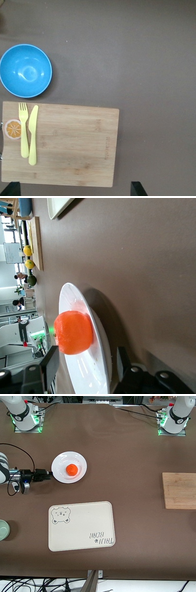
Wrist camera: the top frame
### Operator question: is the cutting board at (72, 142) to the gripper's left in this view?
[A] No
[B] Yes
B

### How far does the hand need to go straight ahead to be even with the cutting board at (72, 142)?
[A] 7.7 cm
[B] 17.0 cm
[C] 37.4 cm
C

